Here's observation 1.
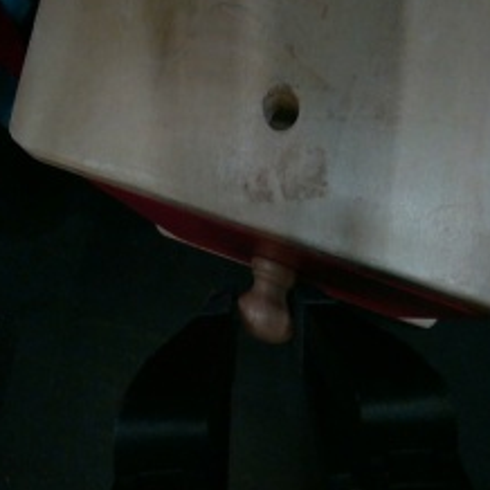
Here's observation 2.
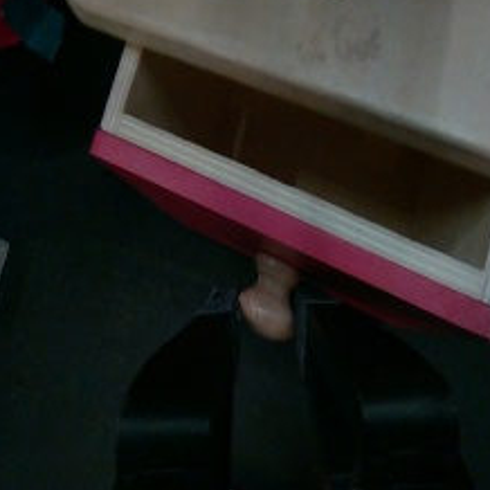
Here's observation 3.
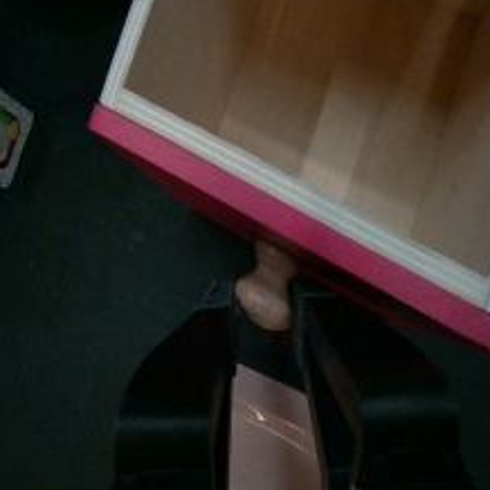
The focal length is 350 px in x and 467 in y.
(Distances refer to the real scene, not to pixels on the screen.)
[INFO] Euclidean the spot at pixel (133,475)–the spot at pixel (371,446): 1.9 inches
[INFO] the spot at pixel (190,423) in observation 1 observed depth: 2.8 inches
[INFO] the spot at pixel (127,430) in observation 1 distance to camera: 2.8 inches
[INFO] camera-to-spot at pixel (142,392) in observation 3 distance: 3.0 inches
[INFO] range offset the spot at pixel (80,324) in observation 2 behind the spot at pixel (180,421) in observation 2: 4.5 inches
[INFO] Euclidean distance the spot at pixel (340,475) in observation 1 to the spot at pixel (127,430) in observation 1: 2.5 inches
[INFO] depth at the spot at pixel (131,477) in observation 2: 2.7 inches
